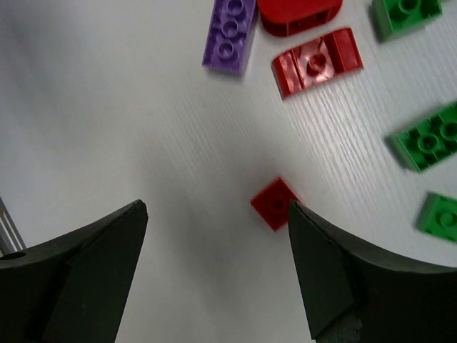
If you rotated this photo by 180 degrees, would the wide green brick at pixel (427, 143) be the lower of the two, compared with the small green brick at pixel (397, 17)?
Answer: No
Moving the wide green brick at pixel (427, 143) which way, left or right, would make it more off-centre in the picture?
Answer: Right
